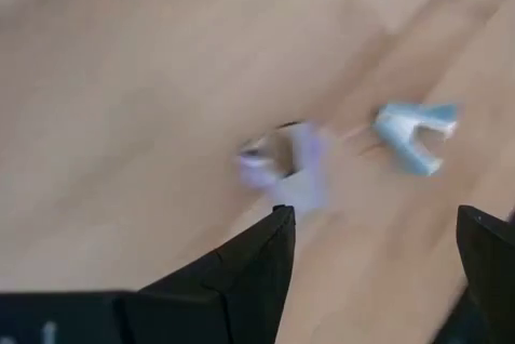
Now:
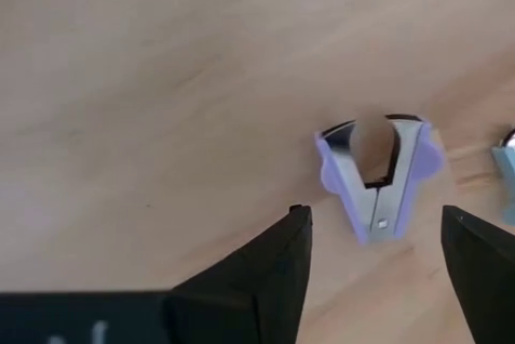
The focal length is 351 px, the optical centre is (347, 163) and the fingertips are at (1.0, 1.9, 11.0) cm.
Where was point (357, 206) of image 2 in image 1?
[285, 190]
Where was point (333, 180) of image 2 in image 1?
[259, 177]
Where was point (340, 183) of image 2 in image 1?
[266, 179]
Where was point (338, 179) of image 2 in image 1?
[263, 177]
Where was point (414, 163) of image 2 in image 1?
[315, 151]
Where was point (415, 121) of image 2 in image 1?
[300, 124]
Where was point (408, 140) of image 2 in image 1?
[301, 136]
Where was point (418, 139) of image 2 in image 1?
[311, 134]
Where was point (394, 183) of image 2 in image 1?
[304, 169]
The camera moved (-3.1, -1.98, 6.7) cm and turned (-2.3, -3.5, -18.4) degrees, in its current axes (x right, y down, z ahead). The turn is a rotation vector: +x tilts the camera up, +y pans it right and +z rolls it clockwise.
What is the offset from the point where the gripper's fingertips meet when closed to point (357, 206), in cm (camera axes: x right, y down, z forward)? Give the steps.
Same point in image 1: (285, 190)
Lens distortion: small
With the camera's turn undone = (285, 190) rotated by (2.3, 3.5, 18.4) degrees = (304, 159)
Disparity in x = 304 - 357 = -53 px
Pixels from centre = 304 - 347 = -43 px
Depth = (focal length · move right - pixels from centre · move ahead) / disparity = (351 · (-3.1) - (-43) · 6.7) / (-53) = (-1088.1 - (-288.1)) / (-53) = -800 / (-53) = 15.1 cm
Right of the camera = (x - centre x) · depth / focal length = (357 - 347) · 15.1 / 351 = 0.4 cm
Down from the camera = (y - centre y) · depth / focal length = (206 - 163) · 15.1 / 351 = 1.8 cm
Offset = (right, down, depth) - fingertips = (0.4, 1.8, 15.1) - (1.0, 1.9, 11.0) = (-0.6, -0.1, 4.1) cm
Between the fingers? no
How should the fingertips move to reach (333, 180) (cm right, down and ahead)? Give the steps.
Same point in image 1: (259, 177)
Lens distortion: small
With the camera's turn undone = (259, 177) rotated by (2.3, 3.5, 18.4) degrees = (283, 138)
Disparity in x = 283 - 333 = -50 px
Pixels from centre = 283 - 347 = -64 px
Depth = (focal length · move right - pixels from centre · move ahead) / disparity = (351 · (-3.1) - (-64) · 6.7) / (-50) = (-1088.1 - (-428.8)) / (-50) = -659.3 / (-50) = 13.2 cm
Right of the camera = (x - centre x) · depth / focal length = (333 - 347) · 13.2 / 351 = -0.5 cm
Down from the camera = (y - centre y) · depth / focal length = (180 - 163) · 13.2 / 351 = 0.6 cm
Offset = (right, down, depth) - fingertips = (-0.5, 0.6, 13.2) - (1.0, 1.9, 11.0) = (-1.5, -1.3, 2.2) cm
Between the fingers? no
